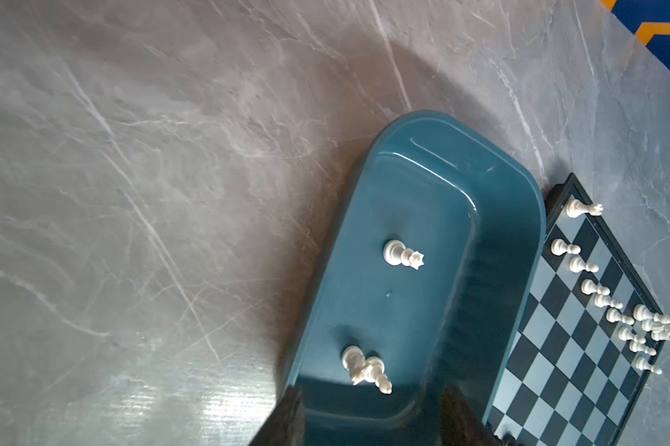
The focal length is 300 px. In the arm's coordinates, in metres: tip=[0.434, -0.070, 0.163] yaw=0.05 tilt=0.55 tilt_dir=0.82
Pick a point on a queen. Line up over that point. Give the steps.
Queen: pixel (402, 253)
Where the gripper would land: (311, 316)
Error right in the picture ~ 0.079 m
Error up in the picture ~ 0.023 m
Picture right, in the arm's axes = (cos(yaw), sin(yaw)) = (cos(0.05), sin(0.05)) = (0.999, 0.050)
Picture up, in the arm's axes = (-sin(yaw), cos(yaw)) = (-0.050, 0.999)
Move = error right * picture right + error up * picture up = 0.079 * (0.999, 0.050) + 0.023 * (-0.050, 0.999) = (0.078, 0.027) m
Goal = tip + move = (0.434, -0.070) + (0.078, 0.027) = (0.512, -0.043) m
Distance to move = sqrt(0.078**2 + 0.027**2) = 0.083 m
Lined up before moving (within 0.02 m)? 0.083 >= 0.02, so no
